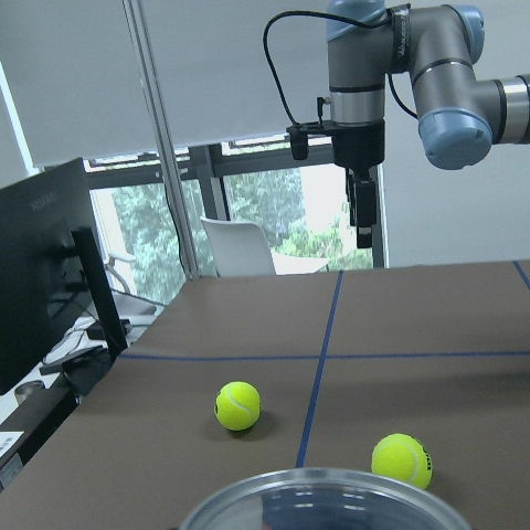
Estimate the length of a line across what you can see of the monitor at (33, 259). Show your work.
Physical size ~ 30.7 cm
Endpoints: (12, 185), (57, 341)
Size in the image = sqrt((57 - 12)**2 + (341 - 185)**2) = 162 px
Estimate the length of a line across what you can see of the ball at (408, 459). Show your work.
Physical size ~ 6.7 cm
Endpoints: (374, 448), (432, 467)
Size in the image = sqrt((432 - 374)**2 + (467 - 448)**2) = 61 px
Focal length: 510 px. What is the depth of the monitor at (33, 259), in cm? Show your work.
Distance from the camera = focal length * physical size / size in the image = 510 * 30.7 / 162 = 96.6 cm
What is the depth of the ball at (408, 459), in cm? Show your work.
Distance from the camera = focal length * physical size / size in the image = 510 * 6.7 / 61 = 56.0 cm
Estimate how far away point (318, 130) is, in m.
0.73
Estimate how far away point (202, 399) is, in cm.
87.9
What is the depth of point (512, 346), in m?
0.91
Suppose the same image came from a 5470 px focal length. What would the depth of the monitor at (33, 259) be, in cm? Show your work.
Distance from the camera = focal length * physical size / size in the image = 5470 * 30.7 / 162 = 1036.6 cm
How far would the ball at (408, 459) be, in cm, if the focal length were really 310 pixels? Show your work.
Distance from the camera = focal length * physical size / size in the image = 310 * 6.7 / 61 = 34.0 cm
